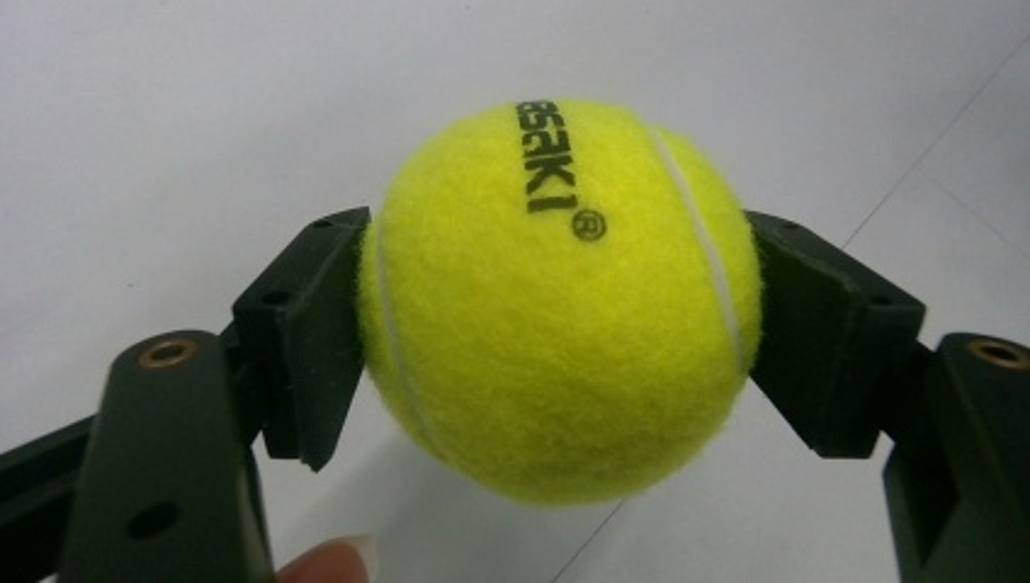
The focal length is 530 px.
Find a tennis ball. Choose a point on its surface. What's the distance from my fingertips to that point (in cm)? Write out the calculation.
Where the fingertips would meet: pixel (538, 269), depth ≈ 10.8 cm
Tennis ball: pixel (559, 309), depth ≈ 7.3 cm
Ahead = object depth − fingertip depth = 7.3 − 10.8 = -3.5 cm
Right of the fingertips ≈ 0.1 cm
Down from the fingertips ≈ 0.7 cm
Straight-line distance = √(ahead² + right² + down²) = √((-3.5)² + 0.1² + 0.7²) = 3.6 cm
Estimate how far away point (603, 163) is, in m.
0.080
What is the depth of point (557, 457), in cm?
7.9
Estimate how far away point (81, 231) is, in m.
0.172
